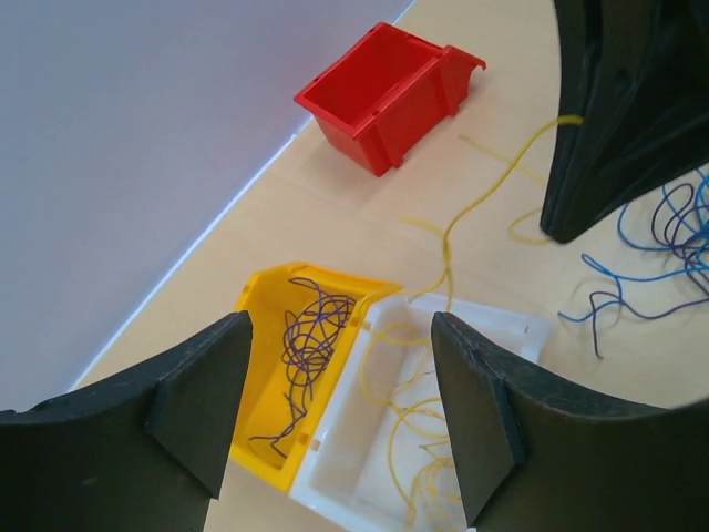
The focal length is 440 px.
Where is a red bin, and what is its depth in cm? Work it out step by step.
Position in the image: (370, 85)
Opposite edges: (332, 144), (438, 46)
Size in the image = √((438 − 332)² + (144 − 46)²) = 144 px
True size ≈ 16.4 cm
Distance = focal length × true size / size in the image = 440 × 16.4 / 144 = 50.1 cm
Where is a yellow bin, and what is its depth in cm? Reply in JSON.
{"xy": [269, 296], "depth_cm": 39.5}
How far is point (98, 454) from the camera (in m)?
0.063
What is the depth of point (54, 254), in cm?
44.6
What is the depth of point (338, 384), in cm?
30.1
